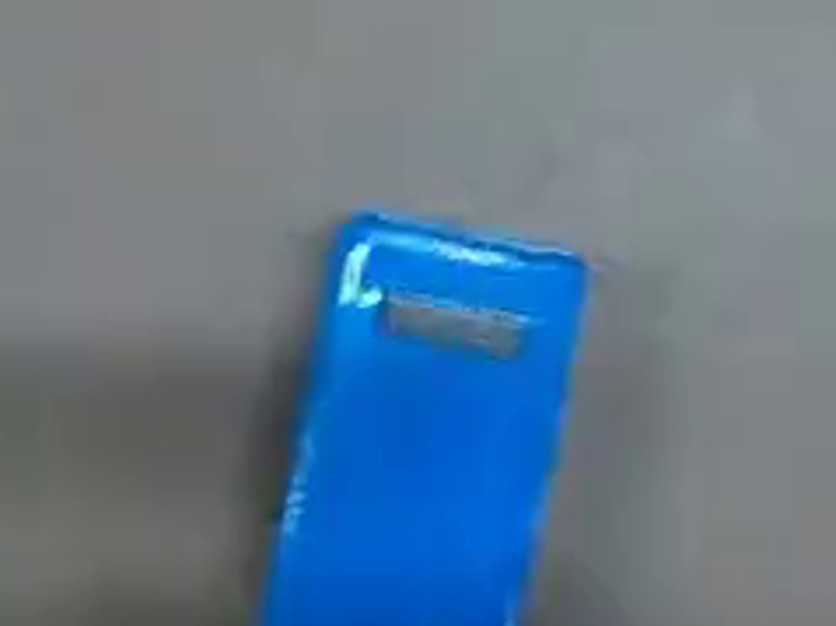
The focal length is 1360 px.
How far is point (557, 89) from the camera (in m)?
0.305
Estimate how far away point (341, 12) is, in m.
0.305
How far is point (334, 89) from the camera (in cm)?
30.4
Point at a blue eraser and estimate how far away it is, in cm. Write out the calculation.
Pixel: (445, 326)
Edge pixels: (290, 470), (538, 519)
Span in pixels = √((538 − 290)² + (519 − 470)²) = 253 px
Physical span ≈ 5.0 cm
Distance from the camera = focal length × physical span ÷ span in pixels = 1360 × 5.0 ÷ 253 = 26.9 cm
